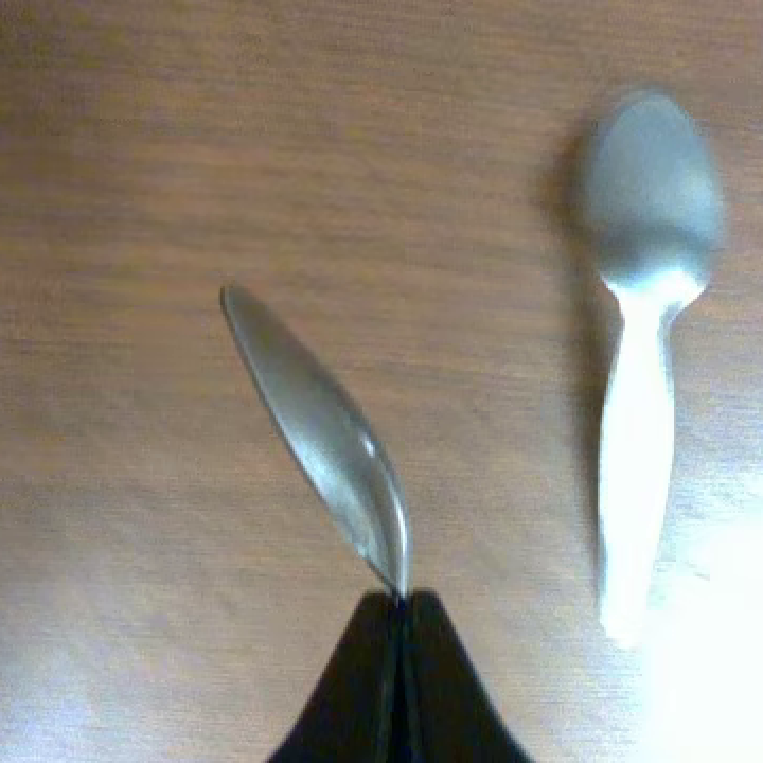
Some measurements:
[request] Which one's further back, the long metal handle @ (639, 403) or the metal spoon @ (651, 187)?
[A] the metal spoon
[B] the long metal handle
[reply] B
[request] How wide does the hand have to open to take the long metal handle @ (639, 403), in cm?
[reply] 1.7 centimetres
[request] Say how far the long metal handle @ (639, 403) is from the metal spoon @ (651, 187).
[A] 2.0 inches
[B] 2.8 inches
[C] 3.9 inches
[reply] A
